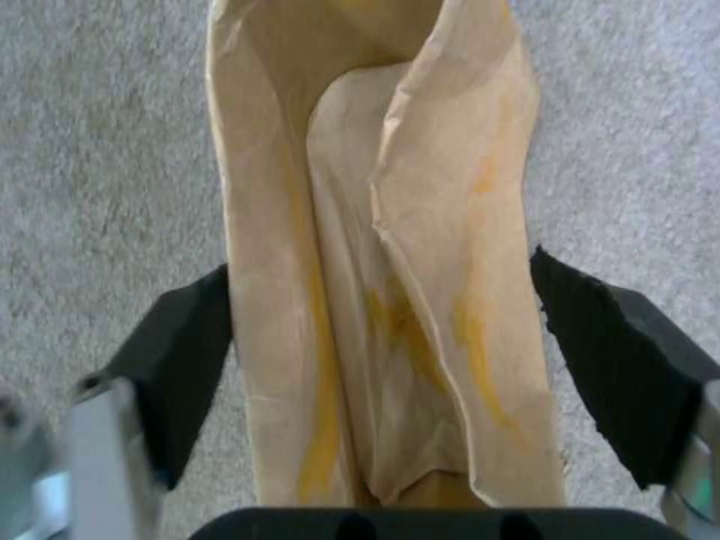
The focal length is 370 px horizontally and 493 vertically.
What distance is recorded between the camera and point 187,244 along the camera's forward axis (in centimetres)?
15.9

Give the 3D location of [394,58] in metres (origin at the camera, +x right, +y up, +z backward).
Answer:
(0.014, 0.065, -0.150)

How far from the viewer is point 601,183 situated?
15.5cm

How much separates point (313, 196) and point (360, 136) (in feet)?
0.090

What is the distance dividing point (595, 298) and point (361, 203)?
0.089m

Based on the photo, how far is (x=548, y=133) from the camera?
6.09 inches

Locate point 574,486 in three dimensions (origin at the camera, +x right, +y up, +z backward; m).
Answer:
(0.096, -0.074, -0.163)

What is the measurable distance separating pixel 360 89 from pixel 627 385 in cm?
12.0

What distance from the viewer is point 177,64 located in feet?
0.511

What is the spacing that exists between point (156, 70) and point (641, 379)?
187 millimetres

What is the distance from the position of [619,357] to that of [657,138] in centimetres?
10.8

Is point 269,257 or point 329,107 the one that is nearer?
point 269,257

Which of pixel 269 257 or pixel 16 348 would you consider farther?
pixel 16 348

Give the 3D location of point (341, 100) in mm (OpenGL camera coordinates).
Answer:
(-8, 52, -152)

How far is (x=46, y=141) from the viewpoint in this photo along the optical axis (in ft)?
0.519

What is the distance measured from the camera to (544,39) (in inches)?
6.01

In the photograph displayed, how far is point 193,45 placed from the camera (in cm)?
15.5

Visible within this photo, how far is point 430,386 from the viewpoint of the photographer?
0.162m

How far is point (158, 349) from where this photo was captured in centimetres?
7.7

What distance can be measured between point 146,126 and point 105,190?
28 millimetres

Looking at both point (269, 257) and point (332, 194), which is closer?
point (269, 257)
